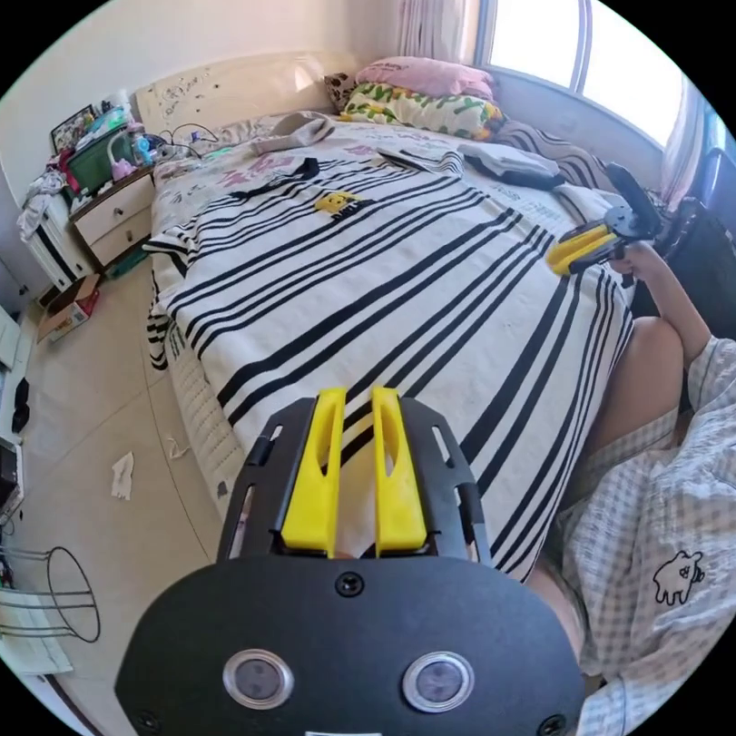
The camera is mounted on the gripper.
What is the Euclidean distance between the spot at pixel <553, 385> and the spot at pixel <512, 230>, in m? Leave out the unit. 0.329
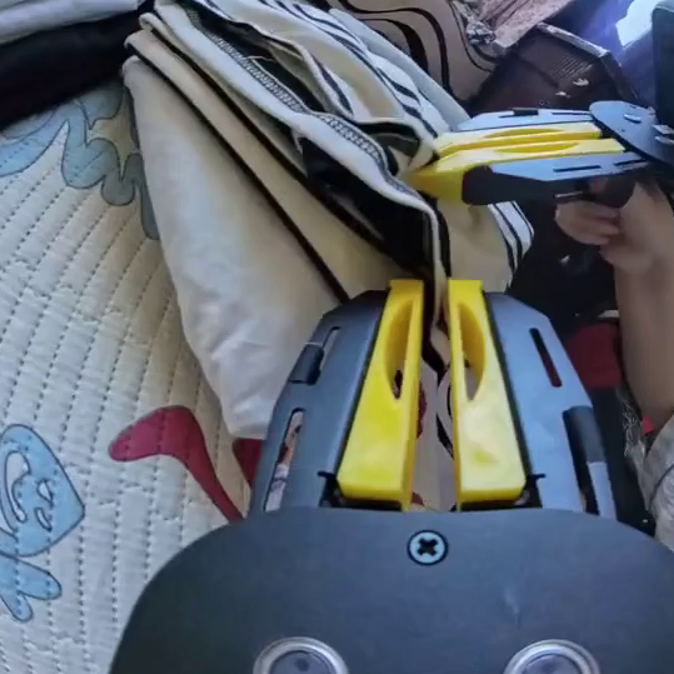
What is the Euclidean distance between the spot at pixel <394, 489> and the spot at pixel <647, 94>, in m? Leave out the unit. 0.797
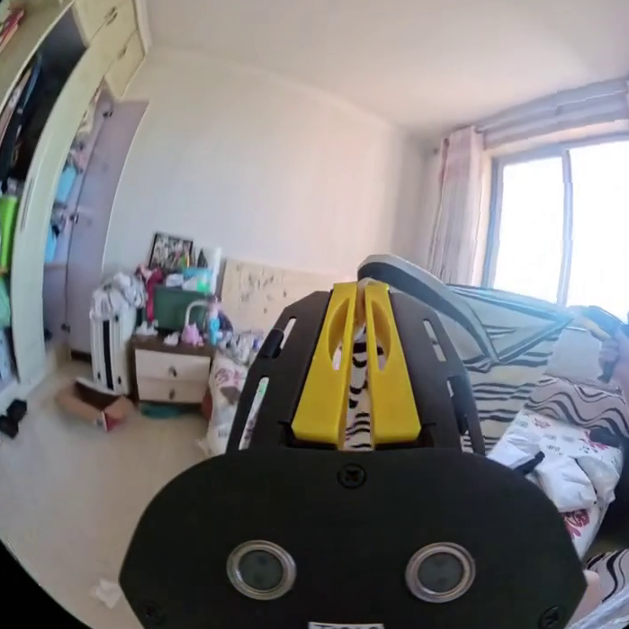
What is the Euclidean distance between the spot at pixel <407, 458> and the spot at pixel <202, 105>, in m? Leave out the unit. 2.716
